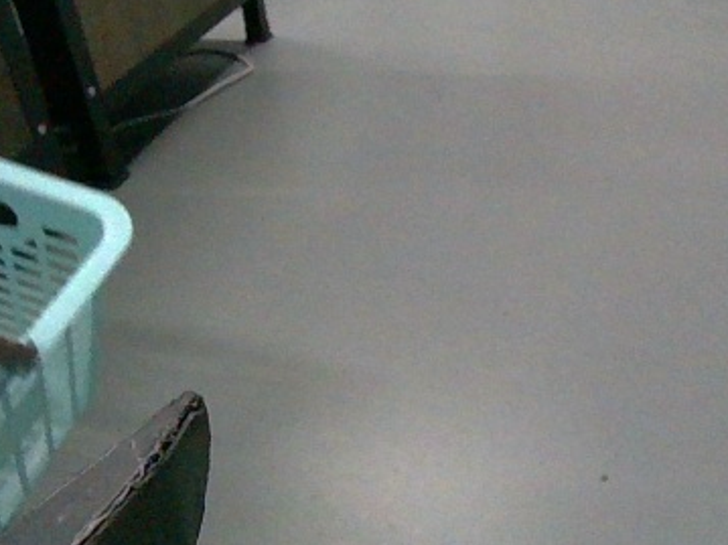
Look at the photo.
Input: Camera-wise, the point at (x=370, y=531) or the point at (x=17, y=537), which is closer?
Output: point at (x=17, y=537)
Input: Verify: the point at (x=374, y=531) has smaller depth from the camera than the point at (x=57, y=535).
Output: No.
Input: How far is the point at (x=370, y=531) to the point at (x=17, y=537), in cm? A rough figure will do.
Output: 64
